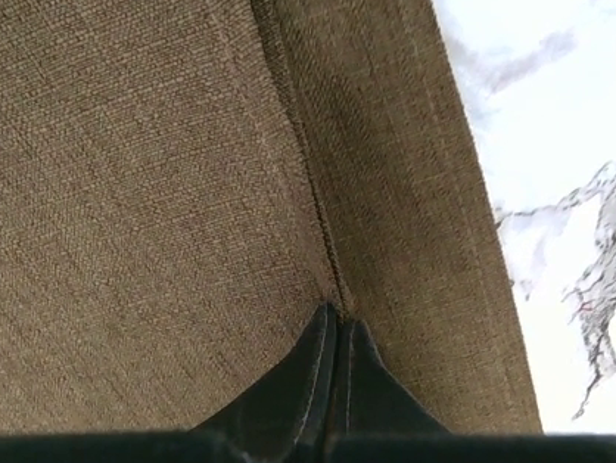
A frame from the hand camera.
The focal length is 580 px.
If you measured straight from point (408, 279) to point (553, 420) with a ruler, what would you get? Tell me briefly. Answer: I'd say 8.1 cm.
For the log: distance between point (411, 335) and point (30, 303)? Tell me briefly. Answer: Just about 10.5 cm.
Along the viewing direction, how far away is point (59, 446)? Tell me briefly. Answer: It's roughly 3.5 cm from the lens.
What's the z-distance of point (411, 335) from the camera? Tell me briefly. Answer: Close to 16.4 cm.
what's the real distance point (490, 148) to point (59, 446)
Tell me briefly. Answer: approx 14.0 cm
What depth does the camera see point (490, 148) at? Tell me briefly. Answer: Maybe 15.4 cm.
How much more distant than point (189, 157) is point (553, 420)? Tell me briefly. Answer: I'd say 3.9 cm.
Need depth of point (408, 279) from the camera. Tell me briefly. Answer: The camera is 15.8 cm from point (408, 279).
